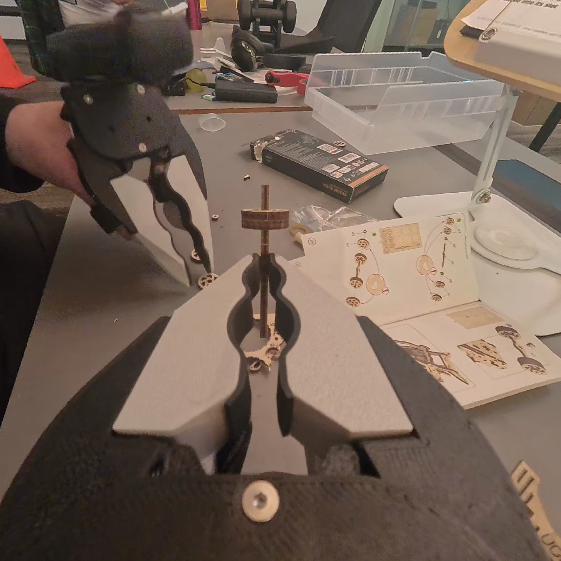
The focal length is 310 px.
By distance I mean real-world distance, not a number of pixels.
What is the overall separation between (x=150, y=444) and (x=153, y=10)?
0.196 m

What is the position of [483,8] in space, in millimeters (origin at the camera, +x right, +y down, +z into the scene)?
(193, -259, 315)

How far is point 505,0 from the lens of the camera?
305 millimetres

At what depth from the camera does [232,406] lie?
0.223 ft

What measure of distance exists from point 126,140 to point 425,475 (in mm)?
257

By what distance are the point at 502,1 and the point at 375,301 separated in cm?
30.6

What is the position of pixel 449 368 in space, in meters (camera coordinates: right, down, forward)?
(0.118, 0.063, 0.224)

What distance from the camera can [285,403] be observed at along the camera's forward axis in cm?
7.2

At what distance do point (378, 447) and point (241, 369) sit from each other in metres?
0.034

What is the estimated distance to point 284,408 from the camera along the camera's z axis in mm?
75

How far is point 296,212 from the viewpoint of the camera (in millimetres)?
365

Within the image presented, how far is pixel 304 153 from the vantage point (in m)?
0.453

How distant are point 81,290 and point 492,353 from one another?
1.116 ft

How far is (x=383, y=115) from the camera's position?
18.72 inches

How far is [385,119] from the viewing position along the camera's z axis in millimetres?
482

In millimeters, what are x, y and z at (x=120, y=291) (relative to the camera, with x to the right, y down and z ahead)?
(-145, 10, 272)

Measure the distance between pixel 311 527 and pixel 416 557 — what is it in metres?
0.015

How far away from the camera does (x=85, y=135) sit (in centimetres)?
20.5
